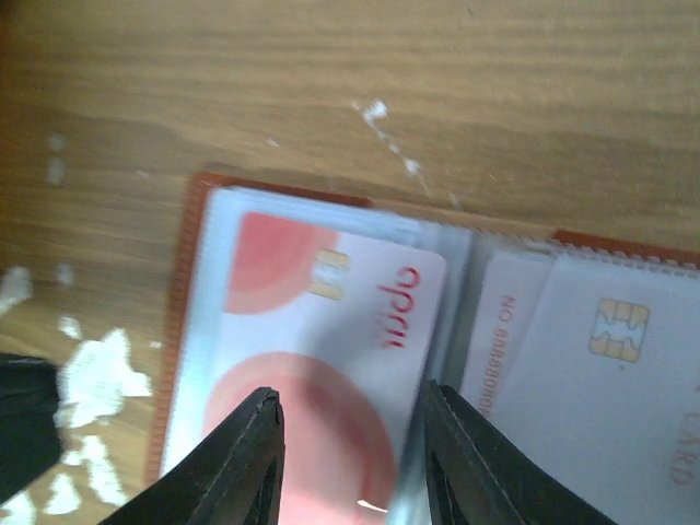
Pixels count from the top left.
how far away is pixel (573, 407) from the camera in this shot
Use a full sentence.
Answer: Along the camera's viewing axis, pixel (573, 407) is 8.5 centimeters out.
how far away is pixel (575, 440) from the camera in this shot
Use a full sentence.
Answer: Along the camera's viewing axis, pixel (575, 440) is 8.5 centimeters out.
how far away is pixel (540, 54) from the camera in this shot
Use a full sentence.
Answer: Along the camera's viewing axis, pixel (540, 54) is 9.9 centimeters out.
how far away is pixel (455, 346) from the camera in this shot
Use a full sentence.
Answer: Along the camera's viewing axis, pixel (455, 346) is 9.7 centimeters out.
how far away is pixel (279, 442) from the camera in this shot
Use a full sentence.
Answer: Along the camera's viewing axis, pixel (279, 442) is 9.7 centimeters out.
